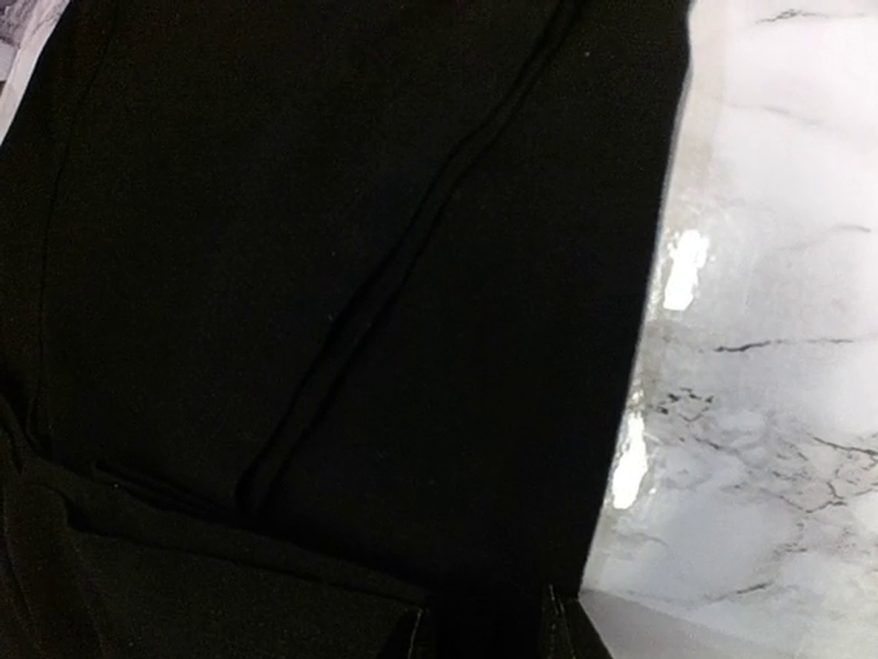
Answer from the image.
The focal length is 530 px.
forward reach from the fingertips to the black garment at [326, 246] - 5.4 cm
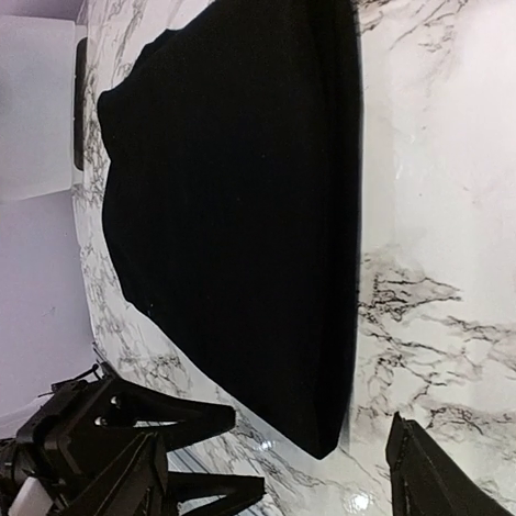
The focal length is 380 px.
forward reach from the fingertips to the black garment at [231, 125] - 14.0 cm
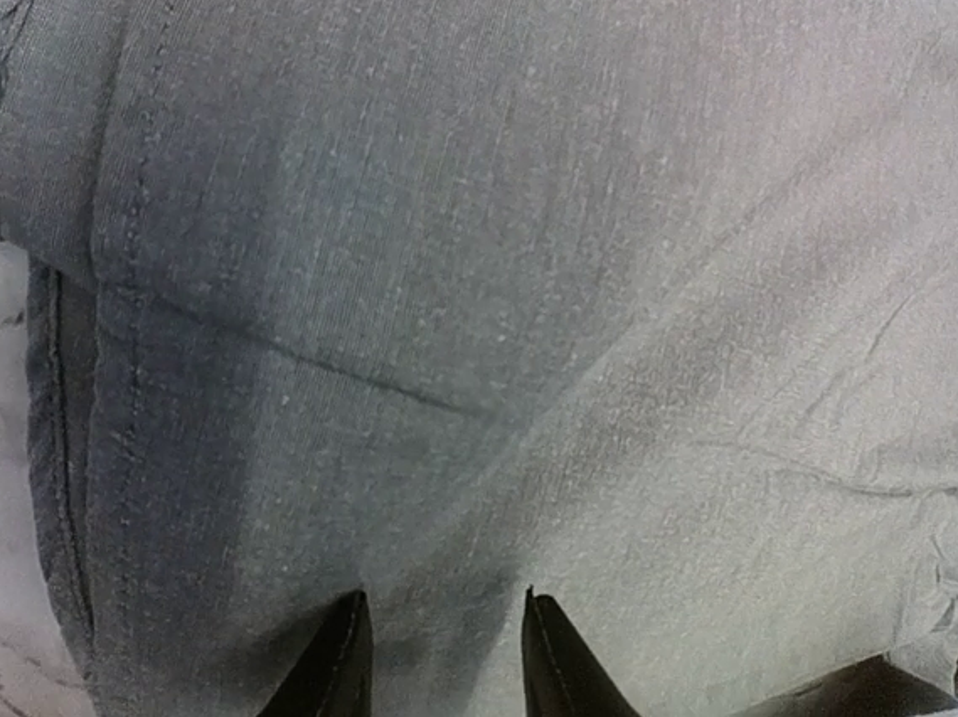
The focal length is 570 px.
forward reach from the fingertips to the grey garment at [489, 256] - 2.6 cm
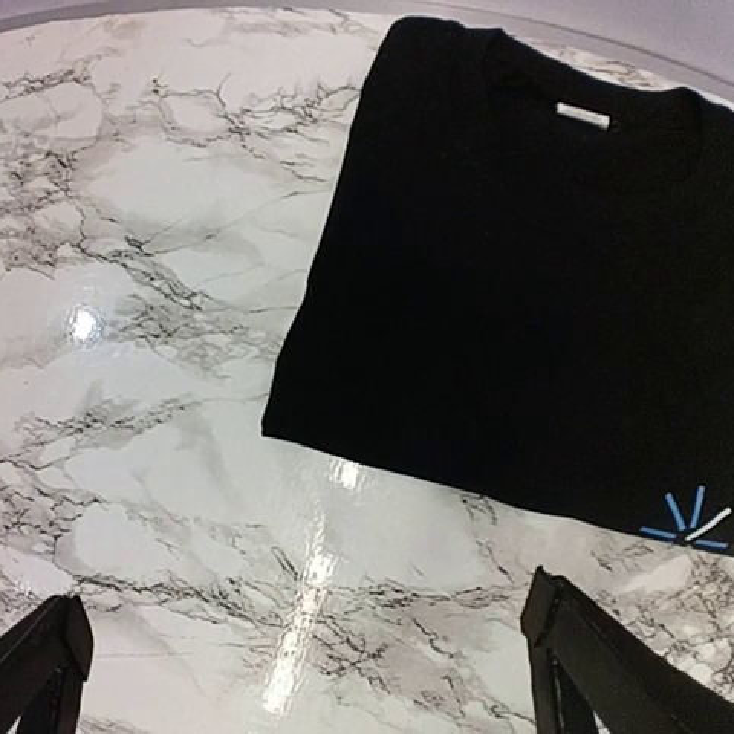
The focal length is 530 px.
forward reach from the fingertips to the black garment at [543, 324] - 15.5 cm
